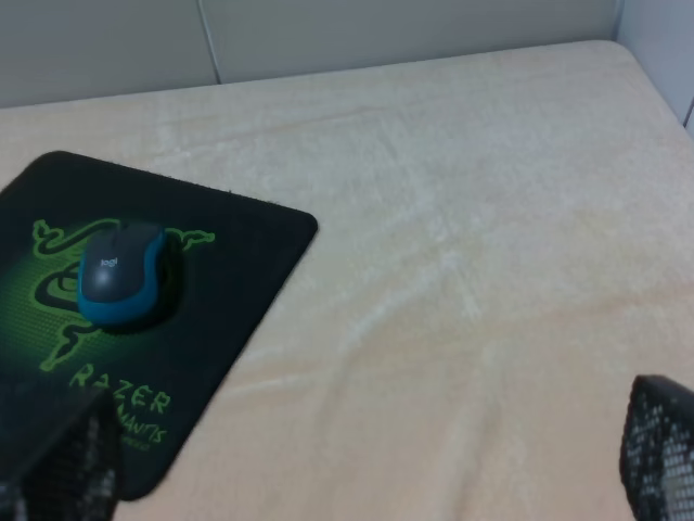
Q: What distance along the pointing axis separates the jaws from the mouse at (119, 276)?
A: Approx. 31.7 cm.
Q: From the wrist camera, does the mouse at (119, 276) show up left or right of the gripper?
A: Left.
